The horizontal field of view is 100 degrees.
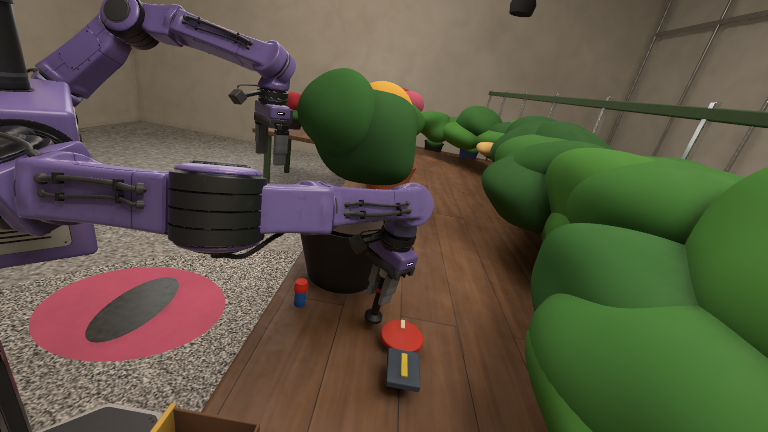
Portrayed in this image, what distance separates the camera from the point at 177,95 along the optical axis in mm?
5466

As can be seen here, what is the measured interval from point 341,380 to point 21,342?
5.975 ft

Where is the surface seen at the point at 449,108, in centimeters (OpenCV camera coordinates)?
(106.1, -174.1, 527.1)

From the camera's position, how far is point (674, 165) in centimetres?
69.5

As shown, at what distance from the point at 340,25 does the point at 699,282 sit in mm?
5514

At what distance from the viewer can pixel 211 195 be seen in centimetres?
30.5

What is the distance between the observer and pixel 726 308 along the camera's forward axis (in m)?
0.345

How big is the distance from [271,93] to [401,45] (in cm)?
487.7

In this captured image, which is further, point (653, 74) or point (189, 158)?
point (653, 74)

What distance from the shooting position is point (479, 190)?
200.6 centimetres

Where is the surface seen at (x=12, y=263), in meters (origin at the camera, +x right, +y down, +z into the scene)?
(-0.568, 0.073, 0.498)

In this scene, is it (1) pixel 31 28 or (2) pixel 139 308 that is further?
(1) pixel 31 28

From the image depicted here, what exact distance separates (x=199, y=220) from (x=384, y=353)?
49.0 centimetres

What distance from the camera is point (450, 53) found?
497.5cm

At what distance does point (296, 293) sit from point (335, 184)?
3681mm

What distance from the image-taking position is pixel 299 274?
869mm

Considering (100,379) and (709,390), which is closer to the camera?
(709,390)

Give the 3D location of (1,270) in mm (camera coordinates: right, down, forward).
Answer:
(-2185, 311, 1859)

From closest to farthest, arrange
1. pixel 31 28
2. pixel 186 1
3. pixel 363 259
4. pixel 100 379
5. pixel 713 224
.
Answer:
pixel 713 224 < pixel 363 259 < pixel 100 379 < pixel 31 28 < pixel 186 1

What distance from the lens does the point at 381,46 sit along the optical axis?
499.9cm

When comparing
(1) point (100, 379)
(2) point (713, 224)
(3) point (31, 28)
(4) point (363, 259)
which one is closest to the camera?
(2) point (713, 224)

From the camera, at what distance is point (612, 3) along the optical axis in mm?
4612

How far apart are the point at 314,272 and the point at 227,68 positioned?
562.6 centimetres
